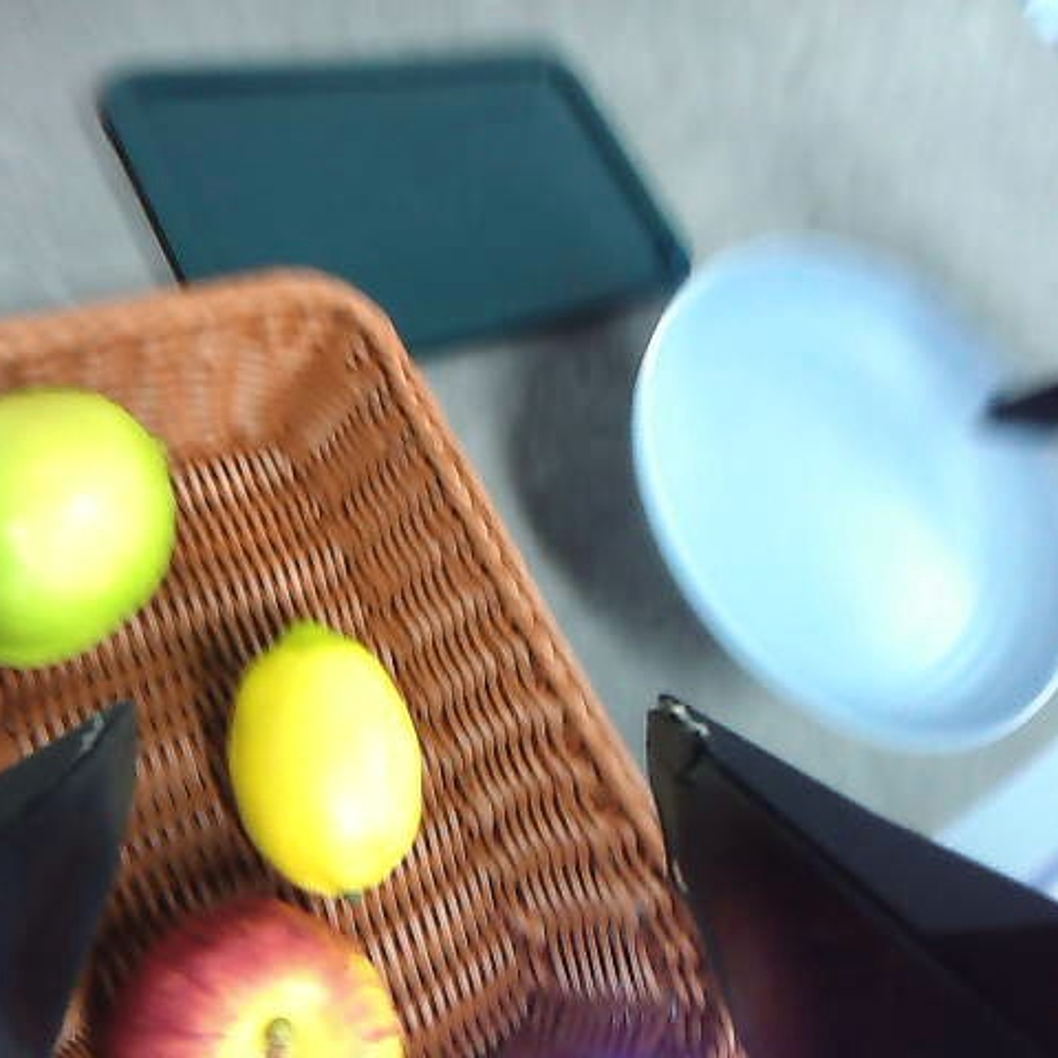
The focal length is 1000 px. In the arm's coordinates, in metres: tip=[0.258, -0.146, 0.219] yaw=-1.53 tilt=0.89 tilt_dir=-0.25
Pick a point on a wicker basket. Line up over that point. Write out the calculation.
Wicker basket: pixel (331, 505)
Going straight down, the gripper lands at: (173, 916)
Error right in the picture ≈ 0.044 m
Error up in the picture ≈ 0.144 m
Picture right, in the arm's axes = (cos(yaw), sin(yaw)) = (cos(-1.53), sin(-1.53)) = (0.041, -0.999)
Picture up, in the arm's axes = (-sin(yaw), cos(yaw)) = (0.999, 0.041)
Move = error right * picture right + error up * picture up = 0.044 * (0.041, -0.999) + 0.144 * (0.999, 0.041) = (0.146, -0.038) m
Goal = tip + move = (0.258, -0.146) + (0.146, -0.038) = (0.404, -0.184) m
Distance to move = sqrt(0.146^2 + (-0.038)^2) = 0.151 m
Lined up already (within 0.02 m)? 0.151 >= 0.02, so no
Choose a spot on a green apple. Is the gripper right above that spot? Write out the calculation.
Green apple: pixel (34, 508)
Going straight down, the gripper lands at: (173, 916)
Error right in the picture ≈ -0.055 m
Error up in the picture ≈ 0.090 m
Picture right, in the arm's axes = (cos(yaw), sin(yaw)) = (cos(-1.53), sin(-1.53)) = (0.041, -0.999)
Picture up, in the arm's axes = (-sin(yaw), cos(yaw)) = (0.999, 0.041)
Move = error right * picture right + error up * picture up = -0.055 * (0.041, -0.999) + 0.090 * (0.999, 0.041) = (0.088, 0.059) m
Goal = tip + move = (0.258, -0.146) + (0.088, 0.059) = (0.346, -0.087) m
Distance to move = sqrt(0.088^2 + 0.059^2) = 0.106 m
Lined up (within 0.02 m)? 0.106 >= 0.02, so no
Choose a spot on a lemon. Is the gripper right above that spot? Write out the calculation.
Lemon: pixel (322, 739)
Going straight down, the gripper lands at: (173, 916)
Error right in the picture ≈ 0.030 m
Error up in the picture ≈ 0.041 m
Picture right, in the arm's axes = (cos(yaw), sin(yaw)) = (cos(-1.53), sin(-1.53)) = (0.041, -0.999)
Picture up, in the arm's axes = (-sin(yaw), cos(yaw)) = (0.999, 0.041)
Move = error right * picture right + error up * picture up = 0.030 * (0.041, -0.999) + 0.041 * (0.999, 0.041) = (0.042, -0.028) m
Goal = tip + move = (0.258, -0.146) + (0.042, -0.028) = (0.300, -0.174) m
Distance to move = sqrt(0.042^2 + (-0.028)^2) = 0.050 m
Lined up (within 0.02 m)? 0.050 >= 0.02, so no
